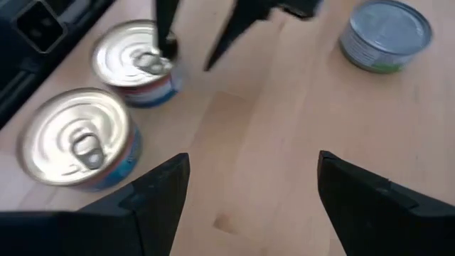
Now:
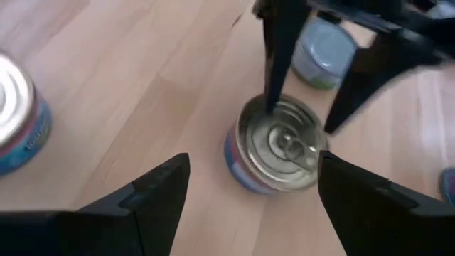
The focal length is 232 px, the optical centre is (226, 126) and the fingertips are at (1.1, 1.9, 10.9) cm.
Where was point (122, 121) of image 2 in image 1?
[193, 133]
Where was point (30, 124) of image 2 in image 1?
[129, 143]
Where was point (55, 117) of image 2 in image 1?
[144, 137]
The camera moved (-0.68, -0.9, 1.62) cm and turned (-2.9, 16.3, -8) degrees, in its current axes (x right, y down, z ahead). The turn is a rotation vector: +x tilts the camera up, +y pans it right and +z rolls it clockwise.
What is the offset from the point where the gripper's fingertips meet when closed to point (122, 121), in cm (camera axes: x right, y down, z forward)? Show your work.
Match in image 1: (193, 133)
Lens distortion: small
With the camera's turn undone = (193, 133) rotated by (2.9, -16.3, 8) degrees = (121, 111)
Parallax in y = 111 - 121 = -10 px
Pixels from centre = 111 - 126 = -15 px
Depth = (focal length * move down - pixels from centre * move ahead) / parallax = (232 * (-0.9) - (-15) * 1.62) / (-10) = (-208.8 - (-24.3)) / (-10) = -184.5 / (-10) = 18.4 cm
Right of the camera = (x - centre x) * depth / focal length = (122 - 226) * 18.4 / 232 = -8.2 cm
Down from the camera = (y - centre y) * depth / focal length = (121 - 126) * 18.4 / 232 = -0.4 cm
From the fingertips = (right, down, depth) - fingertips = (-8.2, -0.4, 18.4) - (1.1, 1.9, 10.9) = (-9.3, -2.3, 7.5) cm
If I closed now, would that point be between the fingertips? no
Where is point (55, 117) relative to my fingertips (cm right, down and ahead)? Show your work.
Match in image 1: (144, 137)
Lens distortion: small
With the camera's turn undone = (144, 137) rotated by (2.9, -16.3, 8) degrees = (59, 108)
Parallax in y = 108 - 117 = -9 px, too small to triangulate
Depth by eye ≈ 17.9 cm
Right of the camera ≈ -13.4 cm
Down from the camera ≈ -0.7 cm
From the fingertips = (right, down, depth) - fingertips = (-13.4, -0.7, 17.9) - (1.1, 1.9, 10.9) = (-14.5, -2.6, 7.0) cm
If I closed now, would that point be between the fingertips? no
